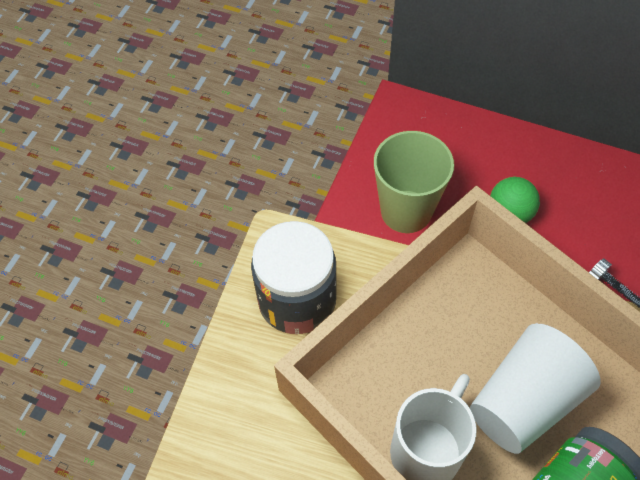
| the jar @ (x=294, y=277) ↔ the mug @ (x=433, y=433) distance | 21.3cm |
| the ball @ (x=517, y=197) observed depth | 85.4cm |
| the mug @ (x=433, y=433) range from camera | 77.0cm |
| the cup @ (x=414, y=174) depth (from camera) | 89.6cm |
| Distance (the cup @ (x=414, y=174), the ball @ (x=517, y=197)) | 12.2cm |
